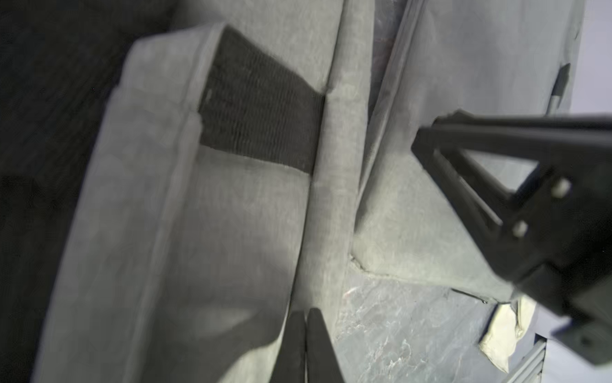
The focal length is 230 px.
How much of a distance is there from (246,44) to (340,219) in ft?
0.246

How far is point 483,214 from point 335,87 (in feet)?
0.314

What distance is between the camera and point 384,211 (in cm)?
16.4

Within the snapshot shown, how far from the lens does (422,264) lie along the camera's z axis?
18.5 centimetres

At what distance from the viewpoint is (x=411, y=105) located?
16.1 cm

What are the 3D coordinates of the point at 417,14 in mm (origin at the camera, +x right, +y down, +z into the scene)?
(75, -112, 159)

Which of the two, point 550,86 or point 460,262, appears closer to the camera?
point 460,262

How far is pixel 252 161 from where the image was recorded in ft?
0.281

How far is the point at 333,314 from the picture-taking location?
106 mm

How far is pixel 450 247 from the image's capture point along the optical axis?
199 mm

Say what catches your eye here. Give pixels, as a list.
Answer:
- laptop bag [218,221]

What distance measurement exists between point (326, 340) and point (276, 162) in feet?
0.203

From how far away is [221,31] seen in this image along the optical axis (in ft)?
0.209

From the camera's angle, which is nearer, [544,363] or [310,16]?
[310,16]

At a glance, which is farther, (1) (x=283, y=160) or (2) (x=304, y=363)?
(1) (x=283, y=160)

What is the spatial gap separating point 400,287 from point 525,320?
36.7 centimetres

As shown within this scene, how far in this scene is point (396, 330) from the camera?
258 mm

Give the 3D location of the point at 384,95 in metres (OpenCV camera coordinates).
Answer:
(0.055, -0.064, 0.166)
